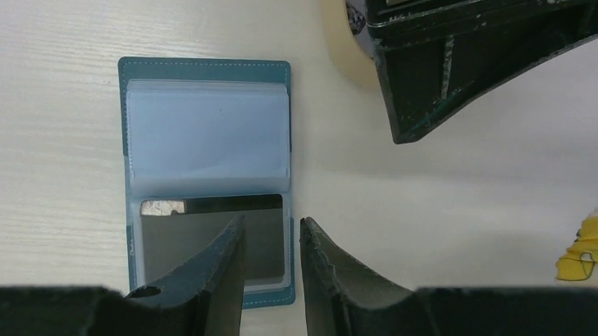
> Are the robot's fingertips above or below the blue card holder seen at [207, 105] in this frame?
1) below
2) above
1) below
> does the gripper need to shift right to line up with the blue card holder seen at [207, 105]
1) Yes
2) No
2) No
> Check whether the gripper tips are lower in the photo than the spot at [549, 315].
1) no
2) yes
1) no
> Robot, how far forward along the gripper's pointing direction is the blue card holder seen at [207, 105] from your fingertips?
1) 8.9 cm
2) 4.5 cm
1) 8.9 cm
